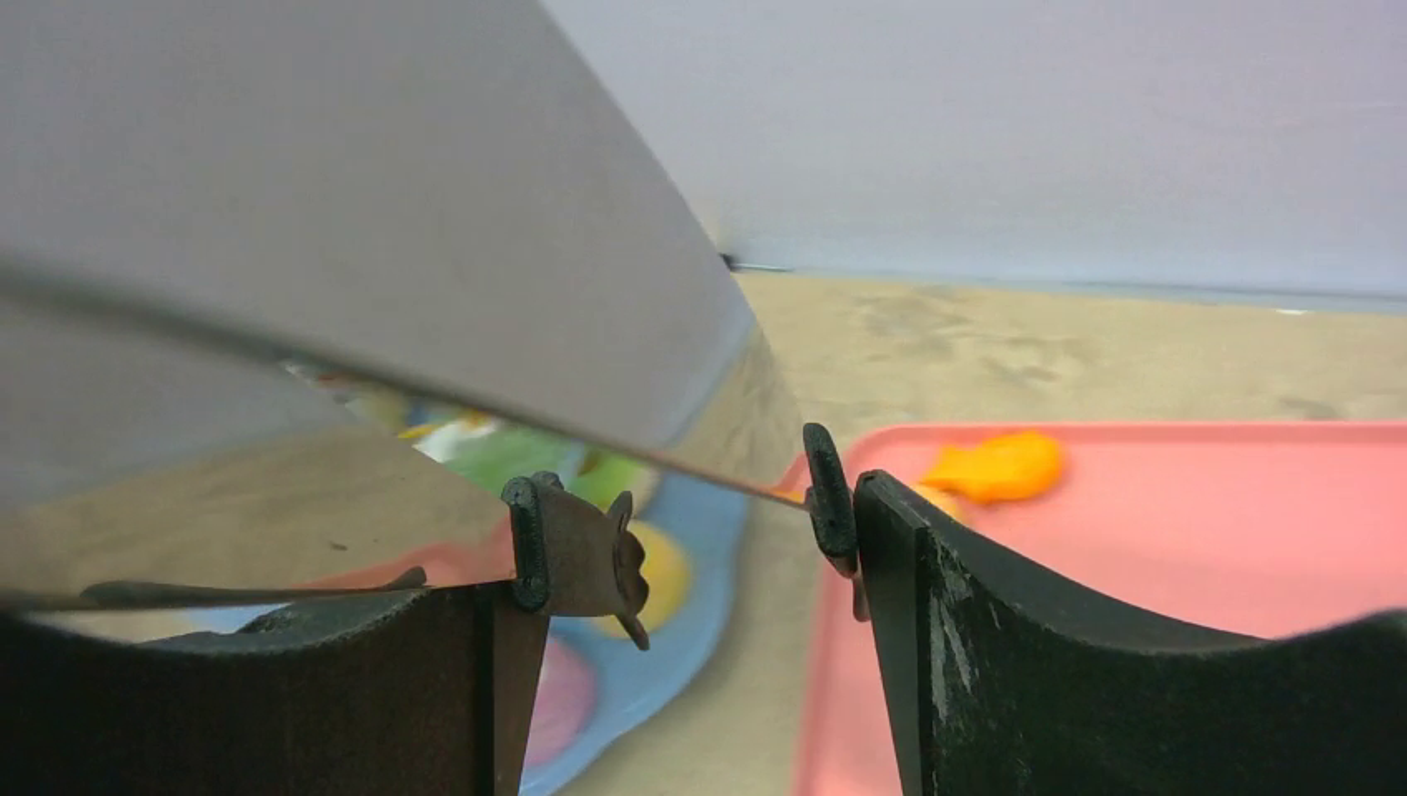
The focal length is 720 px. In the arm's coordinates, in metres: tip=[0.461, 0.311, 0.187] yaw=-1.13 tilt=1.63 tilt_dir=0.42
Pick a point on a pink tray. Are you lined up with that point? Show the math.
Pink tray: pixel (1228, 523)
Going straight down, the gripper lands at: (832, 752)
Gap right in the picture ≈ 0.175 m
Gap up in the picture ≈ 0.076 m
Picture right, in the arm's axes = (cos(yaw), sin(yaw)) = (cos(-1.13), sin(-1.13)) = (0.427, -0.904)
Picture up, in the arm's axes = (-sin(yaw), cos(yaw)) = (0.904, 0.427)
Move = gap right × picture right + gap up × picture up = 0.175 × (0.427, -0.904) + 0.076 × (0.904, 0.427) = (0.143, -0.126) m
Target = tip + move = (0.461, 0.311) + (0.143, -0.126) = (0.604, 0.185) m
Length of the move = √(0.143² + (-0.126)²) = 0.191 m
Lined up (within 0.02 m)? 0.191 ≥ 0.02, so no
